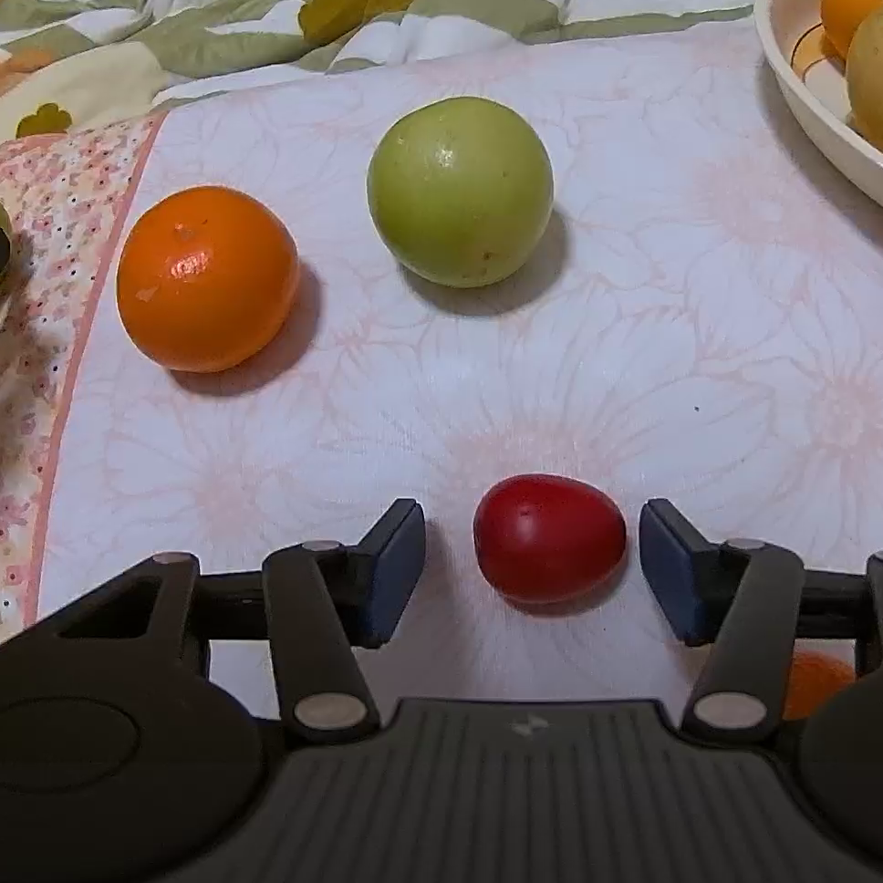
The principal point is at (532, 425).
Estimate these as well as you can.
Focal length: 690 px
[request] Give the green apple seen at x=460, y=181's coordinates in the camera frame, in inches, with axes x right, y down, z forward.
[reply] (-0.7, -1.9, 7.0)
